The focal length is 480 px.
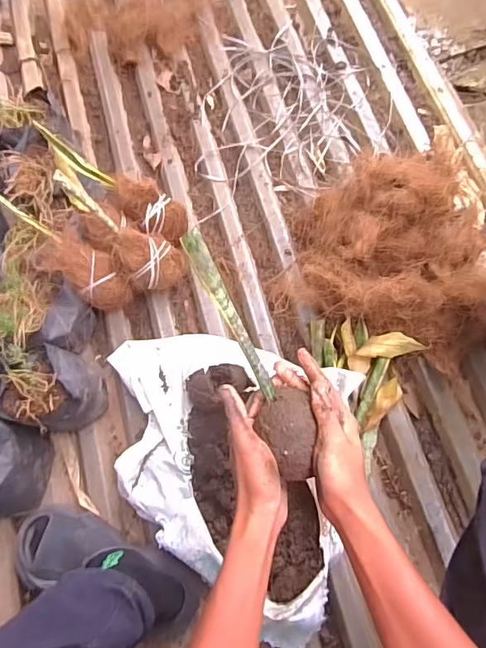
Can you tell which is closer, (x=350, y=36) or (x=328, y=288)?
(x=328, y=288)

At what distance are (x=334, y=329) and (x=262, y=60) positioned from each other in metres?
0.647

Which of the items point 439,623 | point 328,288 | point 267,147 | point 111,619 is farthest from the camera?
point 267,147

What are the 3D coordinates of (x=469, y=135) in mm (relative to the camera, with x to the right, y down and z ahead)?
(447, -370, 931)

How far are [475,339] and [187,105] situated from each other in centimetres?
74.0

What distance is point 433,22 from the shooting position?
41.37 inches

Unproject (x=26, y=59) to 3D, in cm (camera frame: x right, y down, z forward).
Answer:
(-47.7, -58.6, 110.3)

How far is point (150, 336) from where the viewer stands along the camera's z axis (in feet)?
2.849

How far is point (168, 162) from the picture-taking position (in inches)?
38.42

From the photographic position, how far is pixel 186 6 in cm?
110.3

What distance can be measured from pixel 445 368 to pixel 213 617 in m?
0.527

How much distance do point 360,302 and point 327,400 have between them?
0.296 meters

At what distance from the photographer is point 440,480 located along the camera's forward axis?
724 mm

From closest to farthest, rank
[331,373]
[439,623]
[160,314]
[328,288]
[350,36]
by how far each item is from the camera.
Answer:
[439,623]
[331,373]
[328,288]
[160,314]
[350,36]

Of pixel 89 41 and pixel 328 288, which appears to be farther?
pixel 89 41

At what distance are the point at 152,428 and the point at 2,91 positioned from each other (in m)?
0.814

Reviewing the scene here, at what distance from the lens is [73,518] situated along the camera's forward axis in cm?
72.0

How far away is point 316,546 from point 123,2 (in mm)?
1203

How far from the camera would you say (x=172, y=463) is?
2.314 feet

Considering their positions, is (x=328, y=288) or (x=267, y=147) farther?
(x=267, y=147)

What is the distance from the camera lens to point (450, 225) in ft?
2.435

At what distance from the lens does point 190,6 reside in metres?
1.103

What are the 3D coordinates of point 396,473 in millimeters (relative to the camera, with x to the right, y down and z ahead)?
(242, 237, 731)
